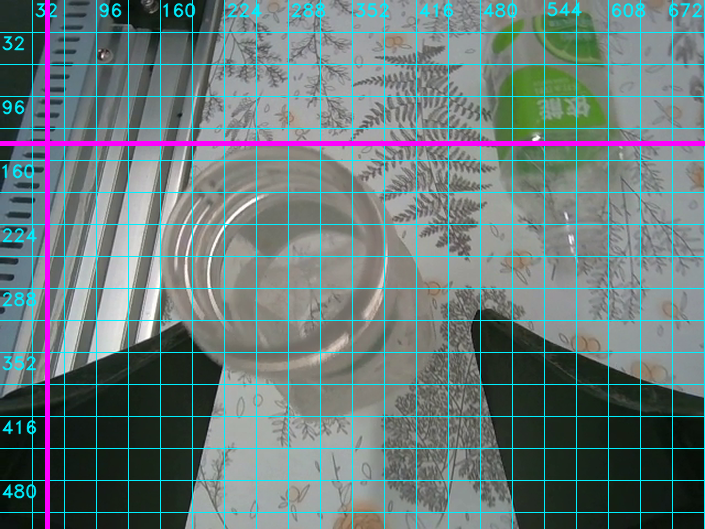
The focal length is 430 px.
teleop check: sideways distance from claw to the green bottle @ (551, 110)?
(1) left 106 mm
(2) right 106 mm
(2)
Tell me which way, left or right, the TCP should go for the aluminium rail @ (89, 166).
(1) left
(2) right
(1)
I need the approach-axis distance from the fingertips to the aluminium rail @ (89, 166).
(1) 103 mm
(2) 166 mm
(2)
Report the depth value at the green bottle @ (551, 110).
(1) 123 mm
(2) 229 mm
(2)
